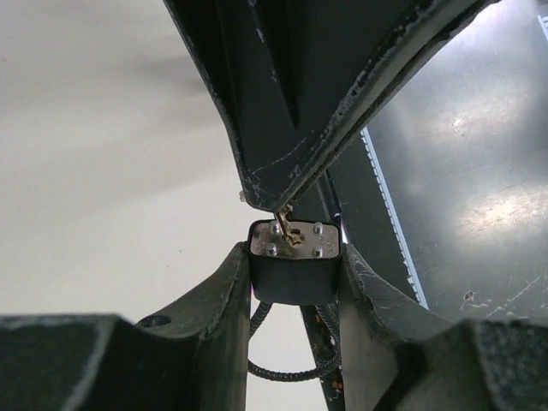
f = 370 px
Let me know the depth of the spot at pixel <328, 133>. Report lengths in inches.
3.4 in
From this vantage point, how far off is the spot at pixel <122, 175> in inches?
17.7 in
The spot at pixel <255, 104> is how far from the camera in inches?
3.9 in
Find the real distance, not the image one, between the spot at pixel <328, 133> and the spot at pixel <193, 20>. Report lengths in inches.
1.7 in
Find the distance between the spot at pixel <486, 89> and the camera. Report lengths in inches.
20.0 in
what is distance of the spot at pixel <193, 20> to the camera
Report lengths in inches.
3.6 in
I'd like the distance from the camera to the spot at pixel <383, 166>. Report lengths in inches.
18.6 in
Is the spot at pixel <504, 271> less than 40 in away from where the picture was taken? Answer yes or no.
yes
